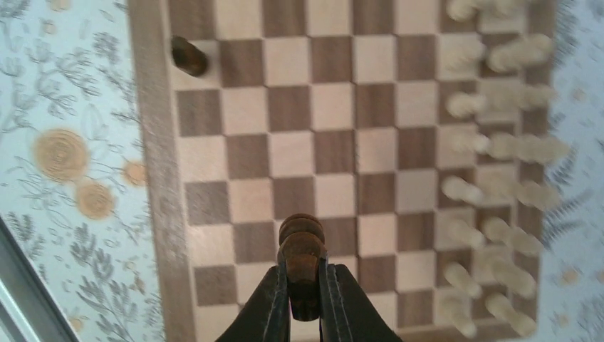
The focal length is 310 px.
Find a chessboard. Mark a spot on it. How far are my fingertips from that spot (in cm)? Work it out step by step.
Where the fingertips would meet: pixel (309, 282), depth ≈ 9.5 cm
Chessboard: pixel (318, 126), depth ≈ 20.8 cm
Ahead = object depth − fingertip depth = 20.8 − 9.5 = 11.3 cm
Right of the fingertips ≈ 0.8 cm
Down from the fingertips ≈ -6.6 cm
Distance = √(ahead² + right² + down²) = √(11.3² + 0.8² + (-6.6)²) = 13.1 cm
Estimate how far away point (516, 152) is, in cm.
20.0
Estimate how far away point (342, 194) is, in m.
0.216
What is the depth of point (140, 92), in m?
0.199
